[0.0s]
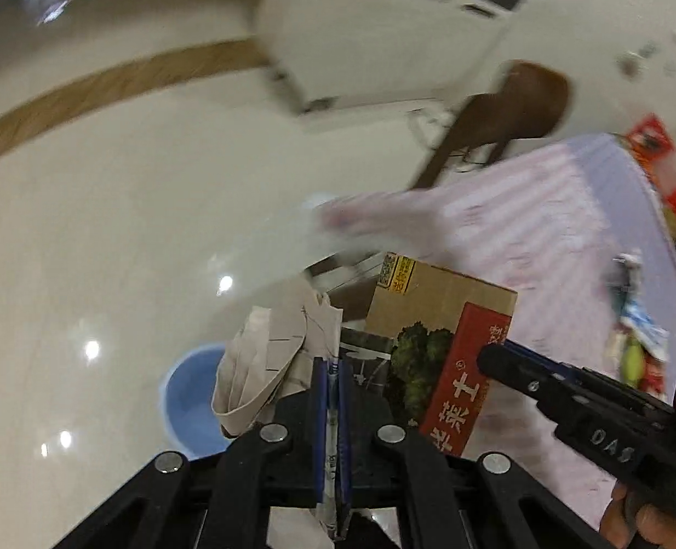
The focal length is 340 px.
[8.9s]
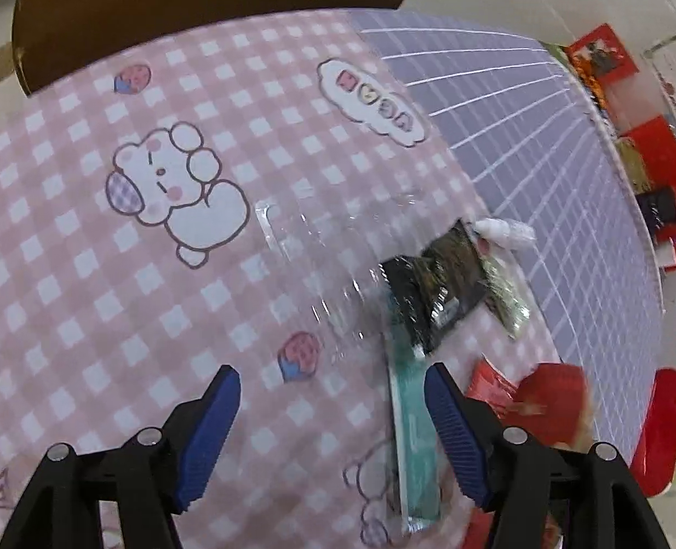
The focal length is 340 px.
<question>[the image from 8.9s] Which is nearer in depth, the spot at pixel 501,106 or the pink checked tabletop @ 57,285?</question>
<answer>The pink checked tabletop @ 57,285.</answer>
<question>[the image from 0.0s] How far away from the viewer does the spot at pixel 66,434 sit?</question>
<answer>Approx. 0.592 metres.</answer>
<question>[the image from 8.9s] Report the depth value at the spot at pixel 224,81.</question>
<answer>Approx. 0.181 metres.</answer>
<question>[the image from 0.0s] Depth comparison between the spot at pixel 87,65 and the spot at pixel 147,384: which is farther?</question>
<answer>The spot at pixel 87,65.</answer>
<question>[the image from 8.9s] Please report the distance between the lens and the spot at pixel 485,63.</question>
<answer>Approx. 0.353 metres.</answer>
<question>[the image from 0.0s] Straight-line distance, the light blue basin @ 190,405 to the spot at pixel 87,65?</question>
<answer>Approx. 1.452 metres.</answer>
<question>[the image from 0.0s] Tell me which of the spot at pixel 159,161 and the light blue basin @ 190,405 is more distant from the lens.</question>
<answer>The spot at pixel 159,161.</answer>
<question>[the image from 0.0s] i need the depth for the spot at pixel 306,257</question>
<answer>Approx. 1.028 metres.</answer>
